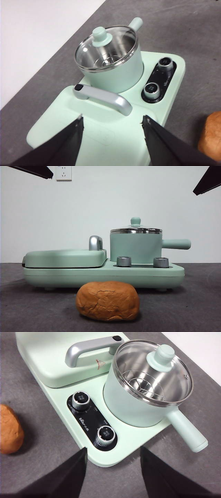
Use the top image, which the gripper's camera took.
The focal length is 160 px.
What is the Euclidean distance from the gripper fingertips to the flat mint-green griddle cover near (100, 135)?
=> About 183 millimetres.
